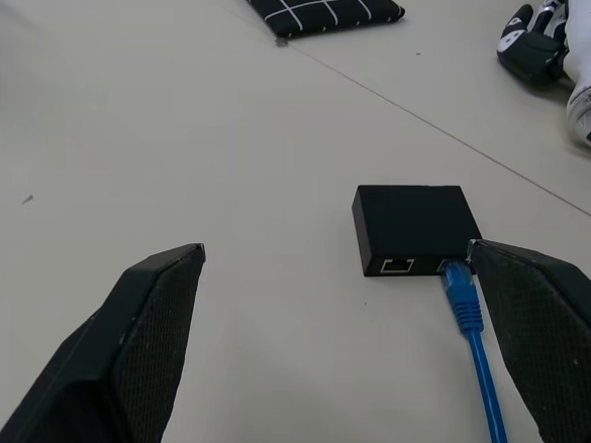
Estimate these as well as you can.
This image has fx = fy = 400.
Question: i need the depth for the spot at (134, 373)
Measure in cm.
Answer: Roughly 6.2 centimetres

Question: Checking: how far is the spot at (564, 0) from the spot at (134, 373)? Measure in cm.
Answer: Roughly 40.7 centimetres

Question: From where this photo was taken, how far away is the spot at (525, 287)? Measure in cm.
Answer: Roughly 7.7 centimetres

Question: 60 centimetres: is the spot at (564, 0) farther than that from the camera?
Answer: No

